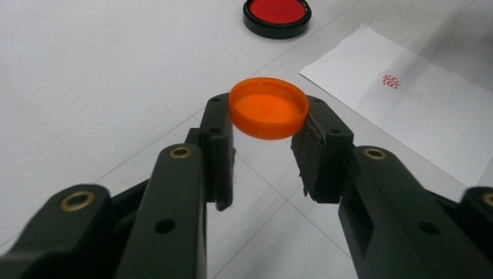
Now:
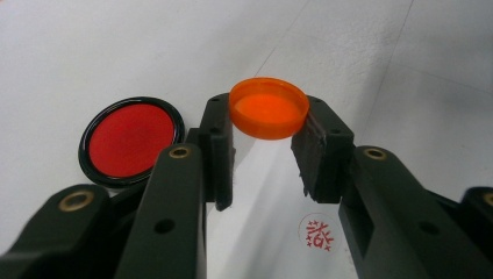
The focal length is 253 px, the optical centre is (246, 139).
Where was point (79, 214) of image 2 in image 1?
on the gripper
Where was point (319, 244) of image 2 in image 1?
[390, 86]
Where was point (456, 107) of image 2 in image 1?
out of view
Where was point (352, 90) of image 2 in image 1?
[427, 24]
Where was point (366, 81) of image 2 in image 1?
[439, 22]
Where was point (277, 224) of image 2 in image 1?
[364, 72]
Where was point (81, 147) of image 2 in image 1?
[246, 5]
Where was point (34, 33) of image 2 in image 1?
out of view
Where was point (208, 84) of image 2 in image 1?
[324, 0]
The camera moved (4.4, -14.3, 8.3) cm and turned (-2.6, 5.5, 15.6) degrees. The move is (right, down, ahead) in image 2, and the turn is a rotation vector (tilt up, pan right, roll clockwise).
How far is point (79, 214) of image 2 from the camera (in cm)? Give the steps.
Same point in image 1: it moves with the camera, so can't triangulate
Depth: about 5.0 cm
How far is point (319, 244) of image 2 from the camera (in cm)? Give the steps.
Same point in image 1: (390, 86)
Lens distortion: small
Without the rotation = (390, 86) rotated by (2.6, -5.5, -15.6) degrees = (341, 44)
Shift in y = 44 - 244 = -200 px
Pixels from centre = 44 - 139 = -95 px
Depth = (focal length * move down - pixels from centre * move ahead) / shift = (253 * (-14.3) - (-95) * 8.3) / (-200) = (-3617.9 - (-788.5)) / (-200) = -2829.4 / (-200) = 14.1 cm
